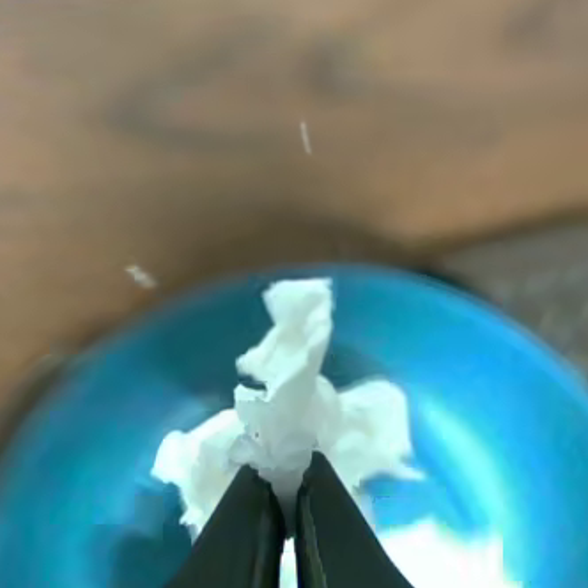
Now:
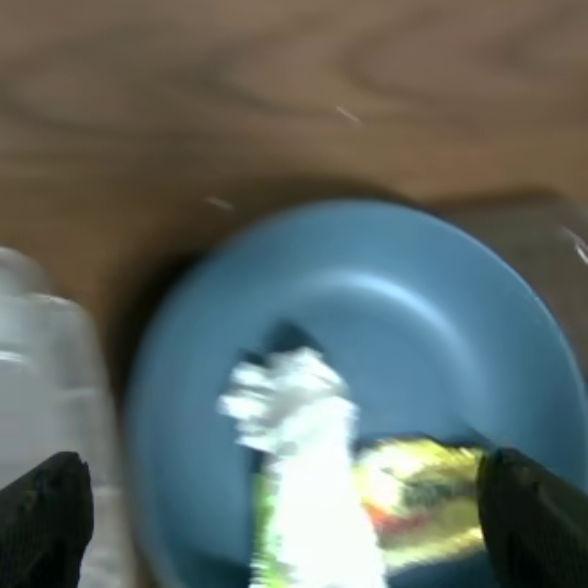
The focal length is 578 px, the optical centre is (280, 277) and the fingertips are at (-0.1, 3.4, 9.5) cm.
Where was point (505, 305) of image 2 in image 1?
[529, 393]
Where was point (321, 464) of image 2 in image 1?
out of view
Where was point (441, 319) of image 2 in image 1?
[445, 419]
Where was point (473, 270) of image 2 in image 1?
[475, 348]
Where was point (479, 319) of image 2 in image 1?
[497, 419]
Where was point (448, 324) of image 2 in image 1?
[456, 426]
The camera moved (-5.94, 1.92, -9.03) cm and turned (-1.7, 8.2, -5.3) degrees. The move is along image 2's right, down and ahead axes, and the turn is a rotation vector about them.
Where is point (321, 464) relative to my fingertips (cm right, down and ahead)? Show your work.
Match in image 1: out of view, so can't triangulate
Estimated depth ≈ 25.0 cm
Right of the camera = (x - centre x) * depth / focal length = (321 - 280) * 25.0 / 578 = 1.8 cm
Down from the camera = (y - centre y) * depth / focal length = (464 - 277) * 25.0 / 578 = 8.1 cm
Offset = (right, down, depth) - fingertips = (1.8, 8.1, 25.0) - (-0.1, 3.4, 9.5) = (1.9, 4.7, 15.5) cm
Between the fingers? no
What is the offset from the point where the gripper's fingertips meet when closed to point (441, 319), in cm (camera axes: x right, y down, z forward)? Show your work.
Match in image 1: (445, 419)
Lens distortion: small
With the camera's turn undone = (445, 419) rotated by (1.7, -8.2, 5.3) degrees = (345, 408)
Shift in x = 345 - 441 = -96 px
Pixels from centre = 345 - 280 = 65 px
Depth = (focal length * move right - pixels from centre * move ahead) / shift = (578 * (-5.94) - 65 * (-9.03)) / (-96) = (-3433.32 - (-586.95)) / (-96) = -2846.37 / (-96) = 29.6 cm
Right of the camera = (x - centre x) * depth / focal length = (441 - 280) * 29.6 / 578 = 8.2 cm
Down from the camera = (y - centre y) * depth / focal length = (319 - 277) * 29.6 / 578 = 2.2 cm
Offset = (right, down, depth) - fingertips = (8.2, 2.2, 29.6) - (-0.1, 3.4, 9.5) = (8.3, -1.2, 20.1) cm
Between the fingers? no
